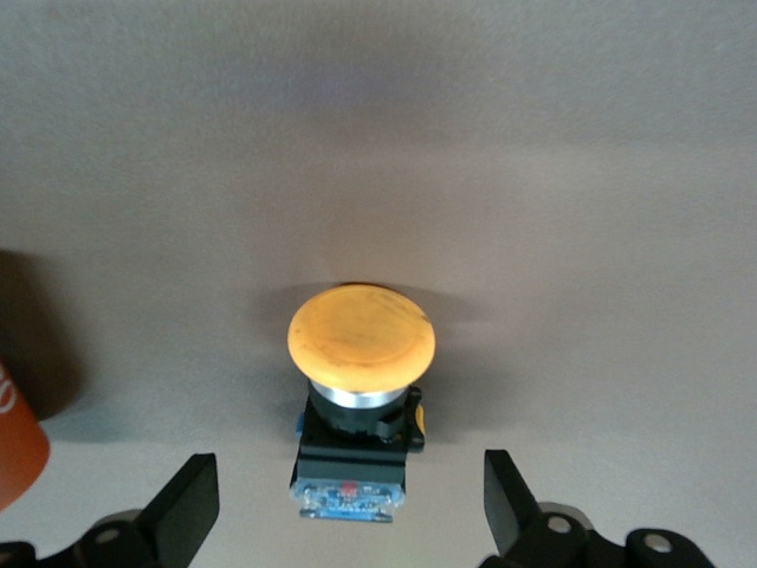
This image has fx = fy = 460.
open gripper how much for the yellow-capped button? 38 mm
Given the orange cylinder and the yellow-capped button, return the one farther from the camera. the orange cylinder
